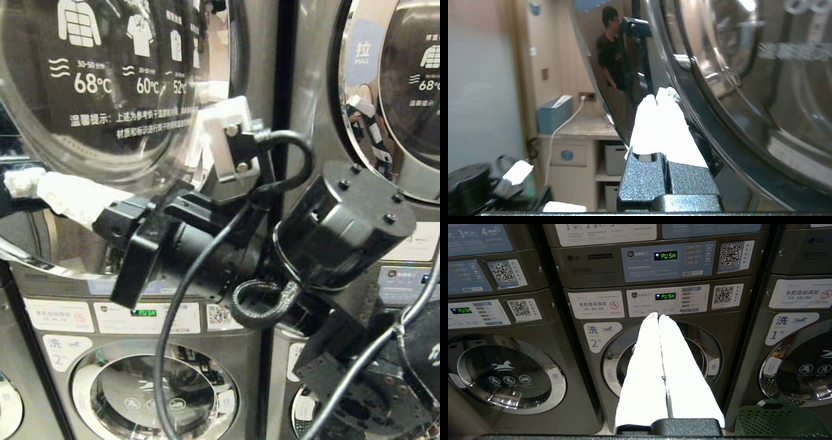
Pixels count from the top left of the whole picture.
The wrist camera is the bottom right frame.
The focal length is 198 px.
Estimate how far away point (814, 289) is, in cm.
64.2
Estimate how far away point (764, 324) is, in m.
0.748
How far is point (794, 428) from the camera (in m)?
1.052
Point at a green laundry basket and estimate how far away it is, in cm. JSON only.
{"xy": [777, 421], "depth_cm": 104.9}
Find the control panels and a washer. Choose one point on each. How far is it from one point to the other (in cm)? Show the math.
Control panels: at (668, 263), depth ≈ 61.2 cm
Washer: at (697, 329), depth ≈ 77.1 cm
Difference across the image ≈ 24.1 cm
Depth difference = 77.1 - 61.2 = 15.9 cm
Straight-line distance = √(difference across the image² + depth difference²) = √(24.1² + 15.9²) = 28.9 cm
